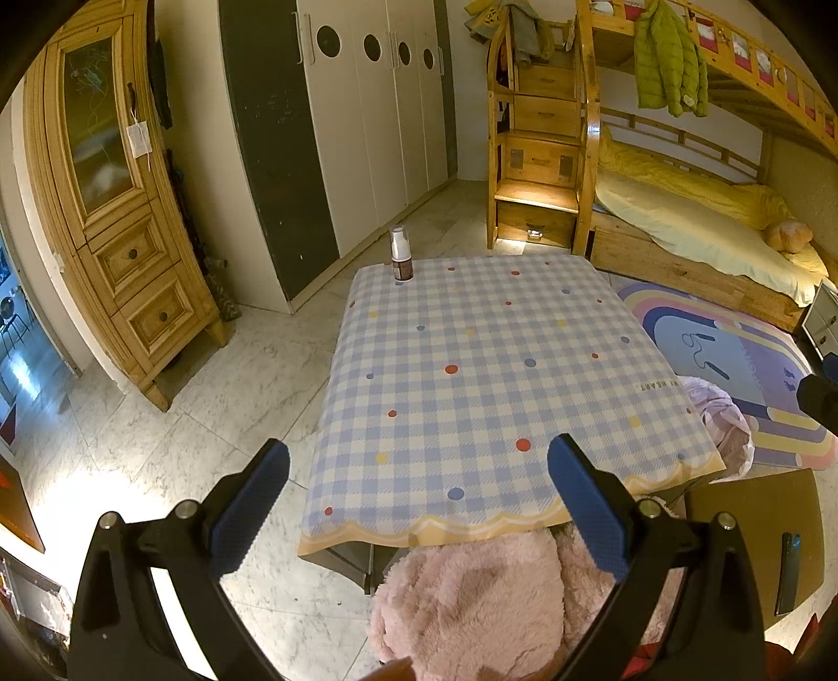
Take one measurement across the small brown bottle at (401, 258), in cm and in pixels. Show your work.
Real span ≈ 9.7 cm
Opposite edges: (397, 224), (404, 281)
Span in the image = √((404 - 397)² + (281 - 224)²) = 57 px
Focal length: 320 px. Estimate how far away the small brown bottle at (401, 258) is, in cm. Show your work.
Distance from the camera = focal length × real span / span in the image = 320 × 9.7 / 57 = 54.5 cm
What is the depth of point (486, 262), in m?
0.57
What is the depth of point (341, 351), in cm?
44.1
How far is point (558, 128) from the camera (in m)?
1.49
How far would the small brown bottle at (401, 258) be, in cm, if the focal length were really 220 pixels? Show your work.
Distance from the camera = focal length × real span / span in the image = 220 × 9.7 / 57 = 37.4 cm
